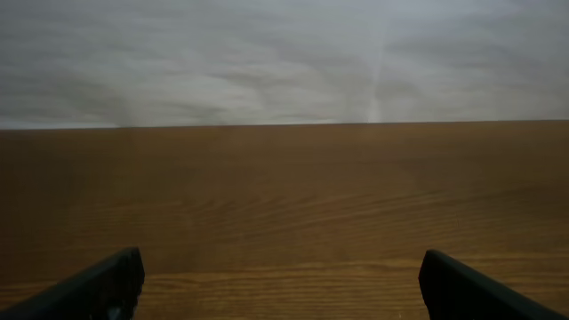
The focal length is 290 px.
what depth is the spot at x=455, y=154 at
Report lengths in millimetres. Digits only. Answer: 534
How far back from the spot at x=239, y=242 is the spot at x=389, y=85 along the optical axis (millimetres)? Digits only. Answer: 284
Please determine whether the spot at x=106, y=76 is closer to the camera than the spot at x=204, y=289. Return a boolean. Answer: false
Give me the depth of the spot at x=525, y=38. Report lengths in millimetres. Digits only. Answer: 593
How far off is the spot at x=72, y=111 from whoever took this picture (millimetres)? Digits only. Answer: 606
